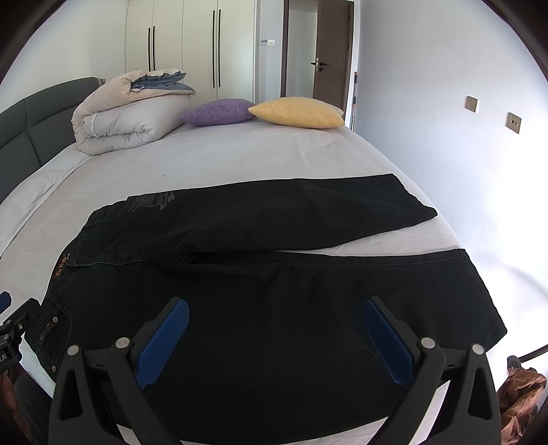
Q: Quick one: depth of the spot at (263, 99)?
A: 280 centimetres.
Q: From where the camera is, is the spot at (396, 99) the more distant one compared to the spot at (445, 206)? Write 1 for yes and 0 for no.
A: 1
Q: depth from camera for the spot at (395, 112)
A: 162 centimetres.
